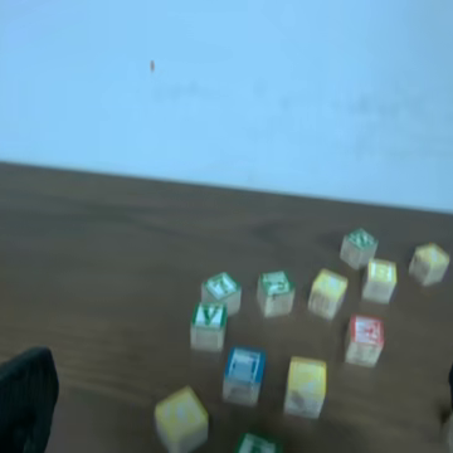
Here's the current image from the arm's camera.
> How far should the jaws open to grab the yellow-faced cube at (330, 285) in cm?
3.1 cm
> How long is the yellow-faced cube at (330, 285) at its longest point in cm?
4.7 cm
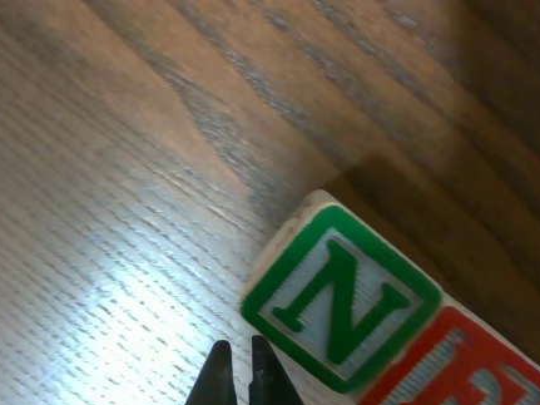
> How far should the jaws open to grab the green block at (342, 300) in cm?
3.1 cm
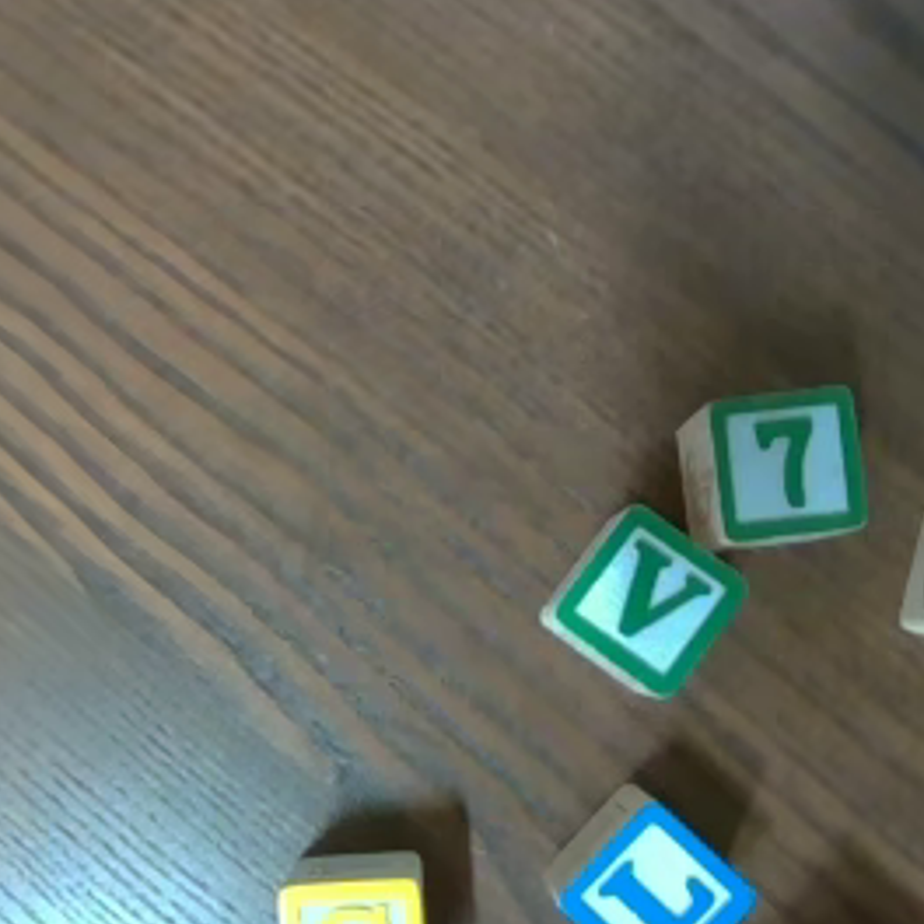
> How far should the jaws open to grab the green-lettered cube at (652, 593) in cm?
3.2 cm
